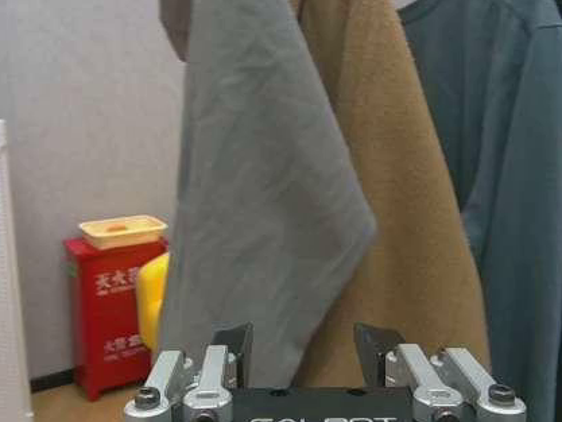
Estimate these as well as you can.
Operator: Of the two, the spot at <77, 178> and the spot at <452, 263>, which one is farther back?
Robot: The spot at <77, 178>.
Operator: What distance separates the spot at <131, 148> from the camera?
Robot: Approx. 202 centimeters.
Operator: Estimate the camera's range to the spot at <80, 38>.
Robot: Approx. 183 centimeters.
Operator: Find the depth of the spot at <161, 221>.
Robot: Approx. 215 centimeters.
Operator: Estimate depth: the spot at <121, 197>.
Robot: Approx. 203 centimeters.
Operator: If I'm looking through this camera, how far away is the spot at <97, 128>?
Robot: Approx. 192 centimeters.
